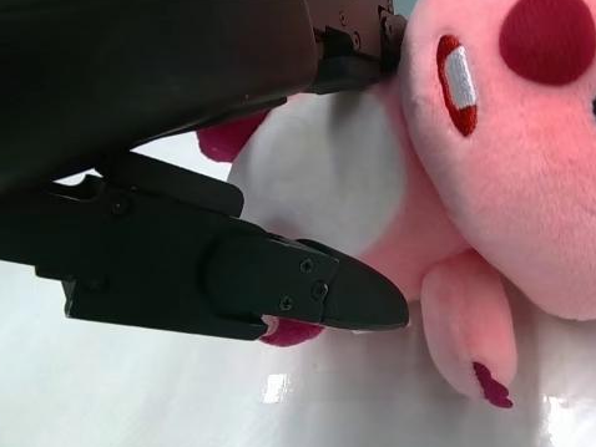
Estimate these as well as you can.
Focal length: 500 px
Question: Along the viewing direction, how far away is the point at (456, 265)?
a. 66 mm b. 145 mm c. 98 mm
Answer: b.

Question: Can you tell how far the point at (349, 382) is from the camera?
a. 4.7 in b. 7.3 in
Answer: b.

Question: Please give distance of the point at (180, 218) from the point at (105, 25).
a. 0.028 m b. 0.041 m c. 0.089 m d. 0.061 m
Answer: b.

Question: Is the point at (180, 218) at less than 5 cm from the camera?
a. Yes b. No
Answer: b.

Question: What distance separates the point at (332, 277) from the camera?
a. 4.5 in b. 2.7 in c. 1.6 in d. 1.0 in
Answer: a.

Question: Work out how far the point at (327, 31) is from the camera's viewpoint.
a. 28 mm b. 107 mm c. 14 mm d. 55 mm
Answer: b.

